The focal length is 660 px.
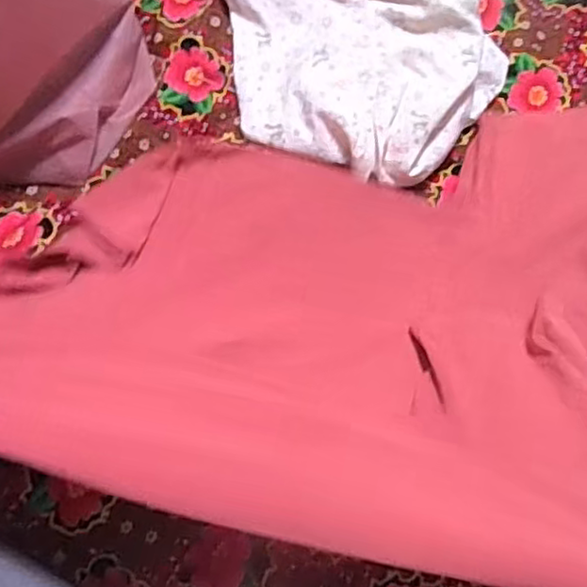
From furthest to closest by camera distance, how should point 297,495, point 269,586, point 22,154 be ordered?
point 22,154, point 269,586, point 297,495

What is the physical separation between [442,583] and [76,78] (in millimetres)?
528

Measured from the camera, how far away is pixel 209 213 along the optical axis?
59.5cm

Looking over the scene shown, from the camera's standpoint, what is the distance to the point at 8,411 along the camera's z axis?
42.9 cm

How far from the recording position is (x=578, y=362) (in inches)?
19.85

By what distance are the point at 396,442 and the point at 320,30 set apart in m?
0.38

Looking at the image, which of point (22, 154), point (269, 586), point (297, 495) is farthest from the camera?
point (22, 154)

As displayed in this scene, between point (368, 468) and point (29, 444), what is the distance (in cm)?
21.3

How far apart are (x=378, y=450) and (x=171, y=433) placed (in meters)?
0.14

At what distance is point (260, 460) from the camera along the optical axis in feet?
1.50

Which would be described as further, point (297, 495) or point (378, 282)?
point (378, 282)

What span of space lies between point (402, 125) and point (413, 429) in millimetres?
275

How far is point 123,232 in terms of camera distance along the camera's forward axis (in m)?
0.59

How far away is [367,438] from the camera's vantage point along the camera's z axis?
0.47 meters

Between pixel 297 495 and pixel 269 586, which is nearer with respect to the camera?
pixel 297 495

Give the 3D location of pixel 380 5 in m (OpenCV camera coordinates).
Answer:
(0.081, -0.268, 0.589)

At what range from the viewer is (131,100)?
0.63m

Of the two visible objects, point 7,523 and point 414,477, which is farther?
point 7,523

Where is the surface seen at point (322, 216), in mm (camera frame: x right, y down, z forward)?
(28, -72, 598)

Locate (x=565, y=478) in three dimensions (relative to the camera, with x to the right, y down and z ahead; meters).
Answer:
(0.172, 0.116, 0.411)

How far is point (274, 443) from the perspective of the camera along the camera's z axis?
18.31 inches

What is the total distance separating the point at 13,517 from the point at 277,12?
0.50m

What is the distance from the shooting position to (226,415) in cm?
47.9
